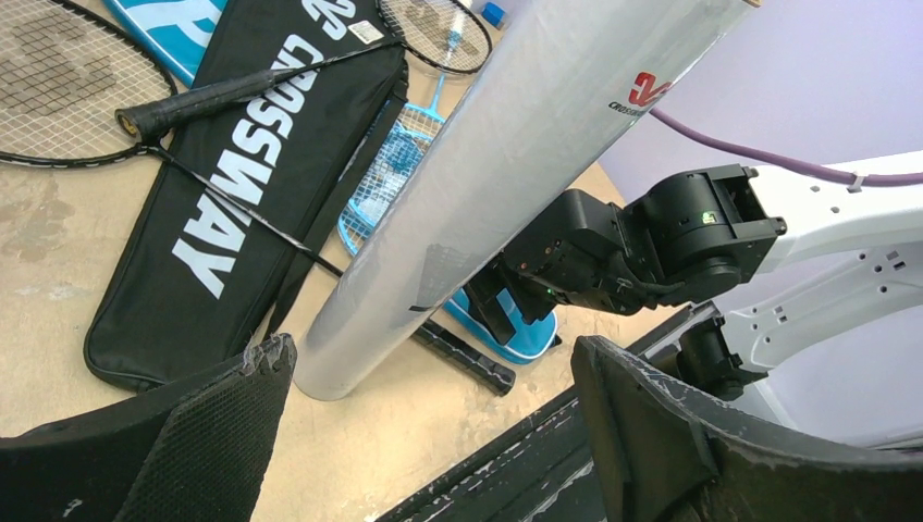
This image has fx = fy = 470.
How far do I shift left or right to line up with the black racket shaft at pixel x=145, y=120, in metres? Number only. Count right as positive.
Answer:
-0.273
The white tube at pixel x=546, y=109, relative to the gripper: left side or right side?
Answer:
right
How far forward must the end effector still travel before its fingertips come level with the white tube at pixel x=546, y=109, in metres? Number only.
Answer:
0.077
Distance the end effector must still advance to come level with the black racket shaft at pixel x=145, y=120, in metres? Number only.
Answer:
0.284
